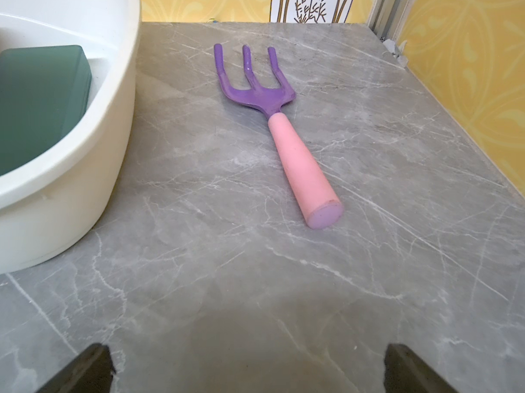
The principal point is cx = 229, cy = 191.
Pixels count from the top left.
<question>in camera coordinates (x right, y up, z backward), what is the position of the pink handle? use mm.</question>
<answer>(52, -6, -191)</answer>
